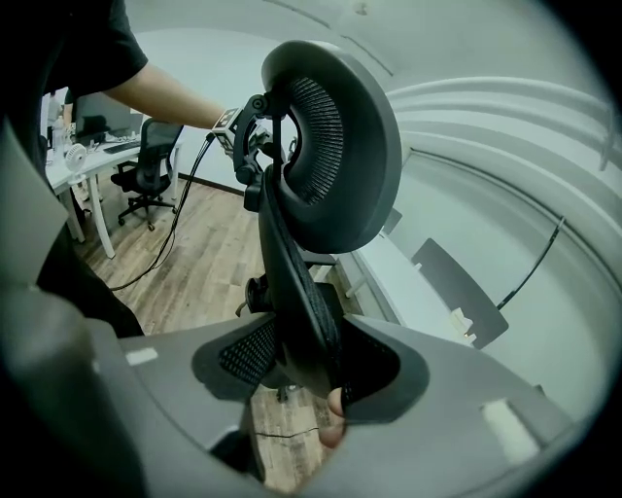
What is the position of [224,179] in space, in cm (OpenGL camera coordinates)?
(-140.7, 105.5, -203.9)

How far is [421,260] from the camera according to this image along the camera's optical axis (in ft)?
3.09

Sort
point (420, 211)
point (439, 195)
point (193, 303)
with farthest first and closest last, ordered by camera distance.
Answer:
point (420, 211) > point (439, 195) > point (193, 303)

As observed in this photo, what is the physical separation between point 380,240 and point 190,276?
1550 mm

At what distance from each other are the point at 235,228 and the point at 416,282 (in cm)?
181.0

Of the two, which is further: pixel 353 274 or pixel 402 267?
pixel 353 274

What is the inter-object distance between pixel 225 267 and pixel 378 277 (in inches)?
46.19

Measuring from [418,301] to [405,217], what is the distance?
1111 millimetres

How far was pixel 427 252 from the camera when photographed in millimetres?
908

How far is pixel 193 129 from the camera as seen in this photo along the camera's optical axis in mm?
1565

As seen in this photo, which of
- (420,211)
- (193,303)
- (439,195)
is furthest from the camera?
(420,211)

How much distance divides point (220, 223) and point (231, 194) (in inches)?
35.15

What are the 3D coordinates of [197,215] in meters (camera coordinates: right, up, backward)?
(-1.345, 0.351, -1.463)

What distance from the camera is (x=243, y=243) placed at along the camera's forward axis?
148.0 centimetres

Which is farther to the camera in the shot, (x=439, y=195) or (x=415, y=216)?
(x=415, y=216)

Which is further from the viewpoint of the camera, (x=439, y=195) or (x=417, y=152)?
(x=417, y=152)

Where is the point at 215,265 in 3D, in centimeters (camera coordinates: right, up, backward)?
(-83.0, -17.1, -112.6)

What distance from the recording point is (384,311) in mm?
1126

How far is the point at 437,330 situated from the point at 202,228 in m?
2.04

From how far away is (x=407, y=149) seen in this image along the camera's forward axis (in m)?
1.44

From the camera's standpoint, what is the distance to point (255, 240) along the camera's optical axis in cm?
159.9

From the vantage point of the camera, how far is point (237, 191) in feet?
7.15

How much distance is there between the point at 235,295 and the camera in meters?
1.02
